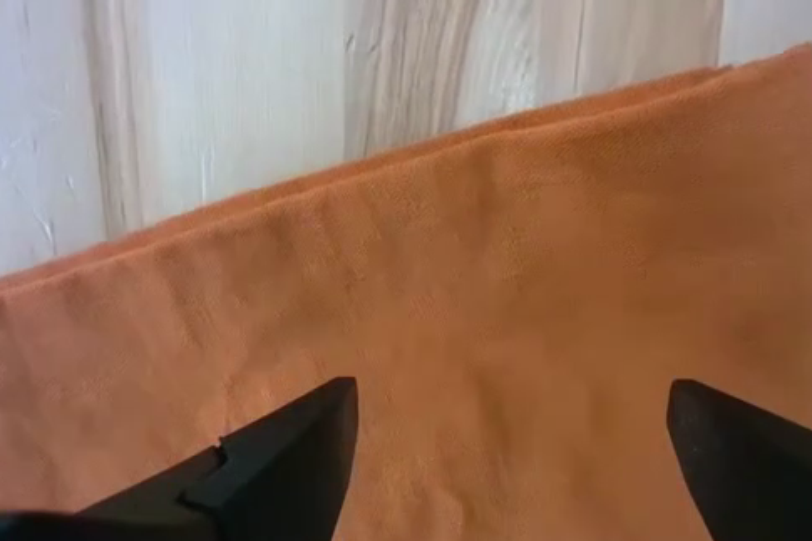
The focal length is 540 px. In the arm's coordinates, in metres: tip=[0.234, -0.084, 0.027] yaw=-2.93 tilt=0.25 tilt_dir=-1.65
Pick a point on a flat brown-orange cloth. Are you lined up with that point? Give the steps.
Flat brown-orange cloth: at (479, 335)
Where the gripper would land: (503, 377)
Gap right in the picture ≈ -0.006 m
Gap up in the picture ≈ 0.010 m
Picture right, in the arm's axes = (cos(yaw), sin(yaw)) = (cos(-2.93), sin(-2.93)) = (-0.978, -0.210)
Picture up, in the arm's axes = (-sin(yaw), cos(yaw)) = (0.210, -0.978)
Move = gap right × picture right + gap up × picture up = -0.006 × (-0.978, -0.210) + 0.010 × (0.210, -0.978) = (0.008, -0.009) m
Goal = tip + move = (0.234, -0.084) + (0.008, -0.009) = (0.242, -0.093) m
Length of the move = √(0.008² + (-0.009)²) = 0.012 m
Lined up (within 0.02 m)? 0.012 < 0.02, so yes
